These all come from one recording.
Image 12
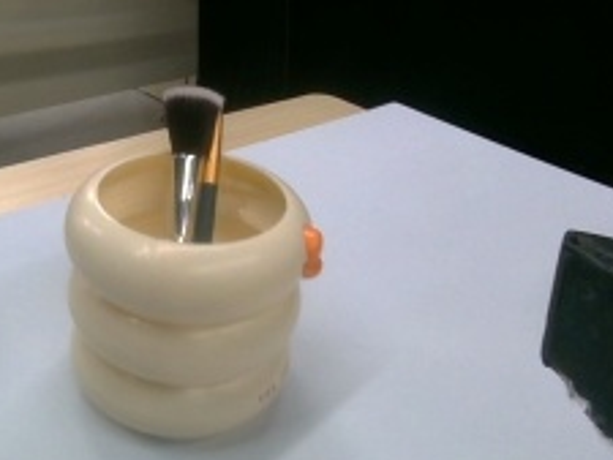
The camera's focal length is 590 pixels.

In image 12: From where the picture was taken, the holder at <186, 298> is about 0.207 m away.
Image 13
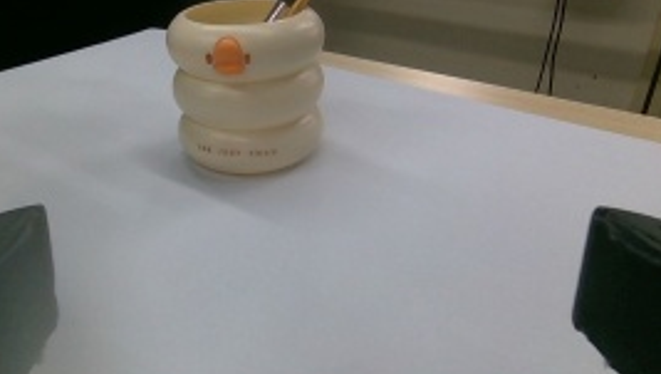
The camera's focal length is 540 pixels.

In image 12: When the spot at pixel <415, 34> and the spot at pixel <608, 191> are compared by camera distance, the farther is the spot at pixel <415, 34>.
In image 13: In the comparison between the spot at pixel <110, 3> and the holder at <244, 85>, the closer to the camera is the holder at <244, 85>.
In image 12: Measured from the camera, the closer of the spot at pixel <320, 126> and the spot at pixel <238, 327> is the spot at pixel <238, 327>.
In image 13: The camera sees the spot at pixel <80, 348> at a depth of 0.223 m.
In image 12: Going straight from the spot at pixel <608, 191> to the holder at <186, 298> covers 0.458 m.
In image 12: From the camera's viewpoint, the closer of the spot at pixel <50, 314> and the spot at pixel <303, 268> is the spot at pixel <303, 268>.
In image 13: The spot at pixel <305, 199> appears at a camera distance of 0.332 m.
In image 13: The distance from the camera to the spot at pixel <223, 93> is 0.322 m.
